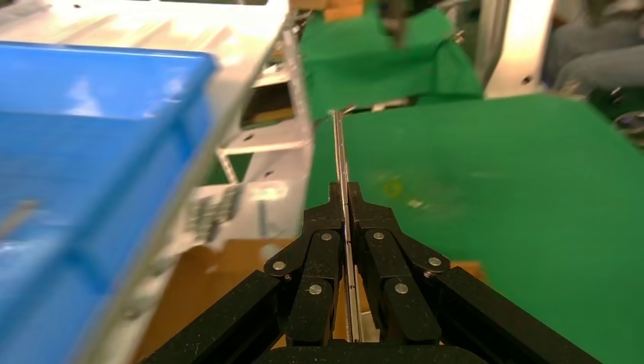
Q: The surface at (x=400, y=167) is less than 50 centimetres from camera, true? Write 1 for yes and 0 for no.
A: 0
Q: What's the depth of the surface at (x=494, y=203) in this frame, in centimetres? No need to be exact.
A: approx. 53 centimetres
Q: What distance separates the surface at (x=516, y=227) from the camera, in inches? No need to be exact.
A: approx. 19 inches
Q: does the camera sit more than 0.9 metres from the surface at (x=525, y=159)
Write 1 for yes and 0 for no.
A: 0
